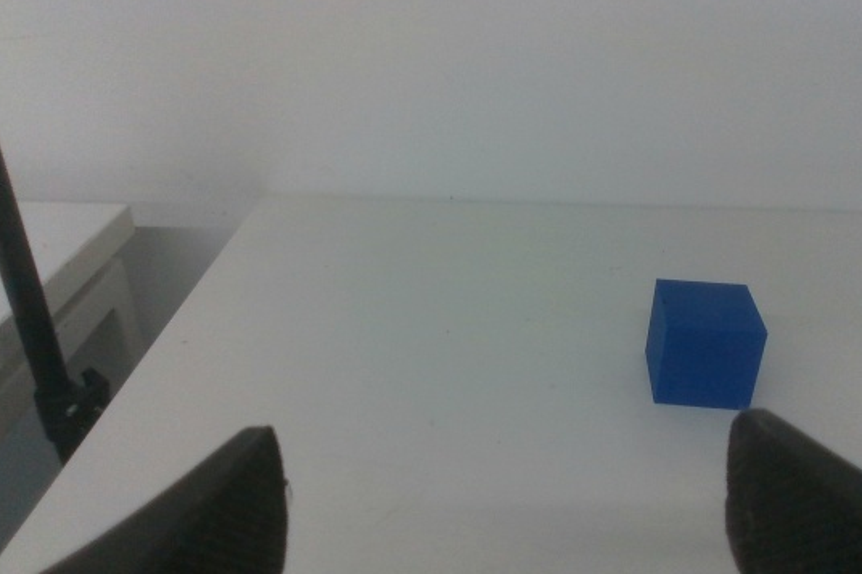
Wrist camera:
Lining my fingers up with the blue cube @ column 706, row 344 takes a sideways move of 4.2 inches right.
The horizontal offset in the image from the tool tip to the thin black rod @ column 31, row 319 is 9.9 inches left.
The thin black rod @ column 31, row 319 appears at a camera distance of 15.6 inches.
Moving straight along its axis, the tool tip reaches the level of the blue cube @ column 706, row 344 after 9.1 inches.
